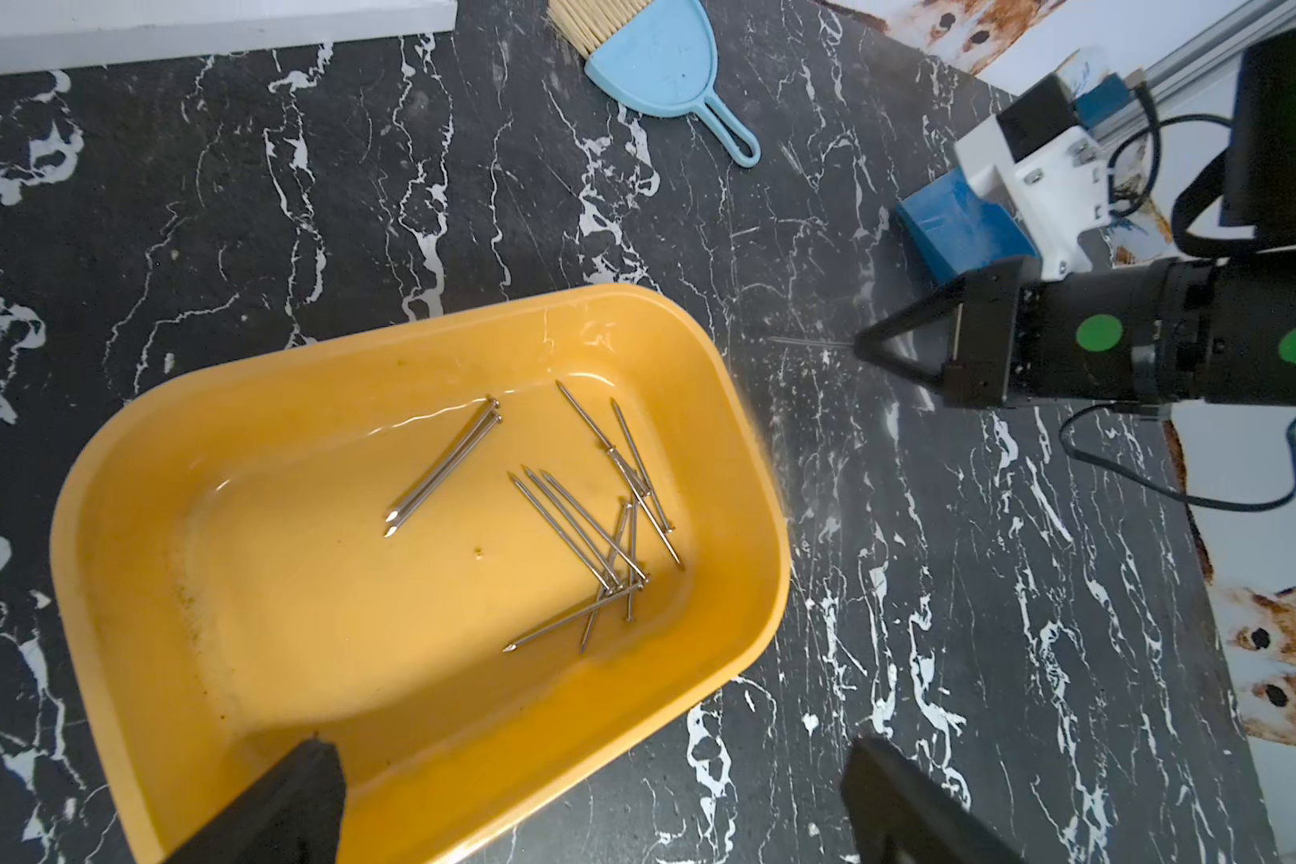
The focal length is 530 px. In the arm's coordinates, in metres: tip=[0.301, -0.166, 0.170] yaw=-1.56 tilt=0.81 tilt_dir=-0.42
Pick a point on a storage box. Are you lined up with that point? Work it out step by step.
Storage box: pixel (312, 594)
Going straight down, the gripper lands at: (454, 675)
Error right in the picture ≈ -0.059 m
Error up in the picture ≈ 0.032 m
Picture right, in the arm's axes = (cos(yaw), sin(yaw)) = (cos(-1.56), sin(-1.56)) = (0.011, -1.000)
Picture up, in the arm's axes = (-sin(yaw), cos(yaw)) = (1.000, 0.011)
Move = error right × picture right + error up × picture up = -0.059 × (0.011, -1.000) + 0.032 × (1.000, 0.011) = (0.031, 0.059) m
Goal = tip + move = (0.301, -0.166) + (0.031, 0.059) = (0.332, -0.107) m
Length of the move = √(0.031² + 0.059²) = 0.067 m
Lined up (within 0.02 m)? 0.067 ≥ 0.02, so no
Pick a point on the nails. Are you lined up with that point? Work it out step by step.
Nails: pixel (610, 599)
Going straight down, the gripper lands at: (454, 675)
Error right in the picture ≈ 0.072 m
Error up in the picture ≈ 0.030 m
Picture right, in the arm's axes = (cos(yaw), sin(yaw)) = (cos(-1.56), sin(-1.56)) = (0.011, -1.000)
Picture up, in the arm's axes = (-sin(yaw), cos(yaw)) = (1.000, 0.011)
Move = error right × picture right + error up × picture up = 0.072 × (0.011, -1.000) + 0.030 × (1.000, 0.011) = (0.031, -0.072) m
Goal = tip + move = (0.301, -0.166) + (0.031, -0.072) = (0.332, -0.238) m
Length of the move = √(0.031² + (-0.072)²) = 0.078 m
Lined up (within 0.02 m)? 0.078 ≥ 0.02, so no
